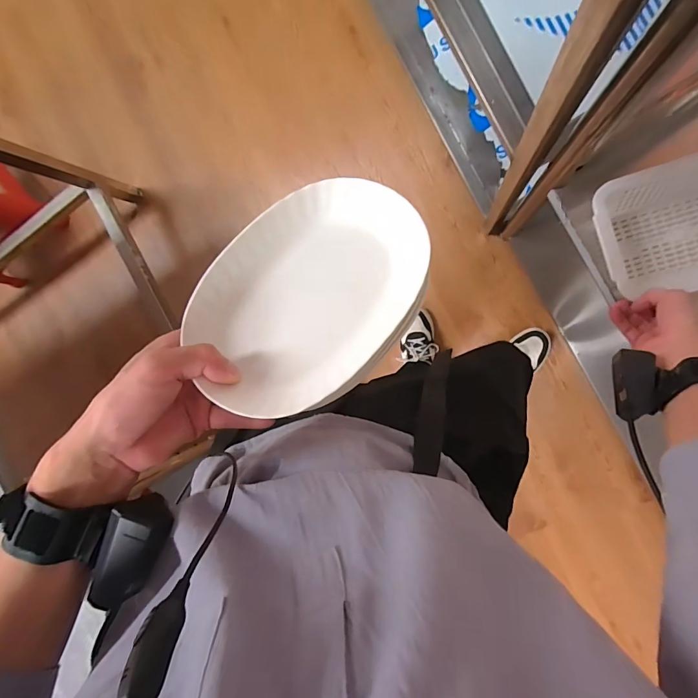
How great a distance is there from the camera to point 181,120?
1.325 metres

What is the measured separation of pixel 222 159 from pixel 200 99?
0.656 feet

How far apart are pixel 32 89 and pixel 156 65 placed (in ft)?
1.546

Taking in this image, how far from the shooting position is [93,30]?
1319 mm

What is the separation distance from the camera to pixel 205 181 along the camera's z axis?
4.374 feet

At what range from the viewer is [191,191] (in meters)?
1.352

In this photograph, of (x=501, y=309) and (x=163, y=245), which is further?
(x=163, y=245)

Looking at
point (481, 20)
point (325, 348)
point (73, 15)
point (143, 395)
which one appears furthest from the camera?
point (73, 15)

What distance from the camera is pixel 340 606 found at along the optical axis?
196 mm

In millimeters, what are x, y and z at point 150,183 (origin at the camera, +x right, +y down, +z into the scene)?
(-689, -575, 1401)

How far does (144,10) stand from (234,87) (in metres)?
0.399

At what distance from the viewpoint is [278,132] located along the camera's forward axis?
1.233 m

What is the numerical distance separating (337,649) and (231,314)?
22.0cm

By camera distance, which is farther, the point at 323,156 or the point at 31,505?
the point at 323,156

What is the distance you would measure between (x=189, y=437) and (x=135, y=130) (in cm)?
148.5

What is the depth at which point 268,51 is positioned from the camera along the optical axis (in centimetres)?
121.2

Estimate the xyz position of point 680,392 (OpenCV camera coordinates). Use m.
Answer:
(0.300, 0.039, 0.365)

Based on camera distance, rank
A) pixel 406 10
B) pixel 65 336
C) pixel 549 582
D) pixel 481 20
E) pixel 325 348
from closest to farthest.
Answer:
pixel 549 582 < pixel 325 348 < pixel 481 20 < pixel 406 10 < pixel 65 336

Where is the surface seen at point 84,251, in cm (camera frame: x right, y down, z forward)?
(-99.5, -36.7, 152.3)

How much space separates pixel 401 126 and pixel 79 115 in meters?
1.129

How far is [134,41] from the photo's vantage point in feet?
4.335

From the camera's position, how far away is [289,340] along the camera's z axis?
0.310 meters
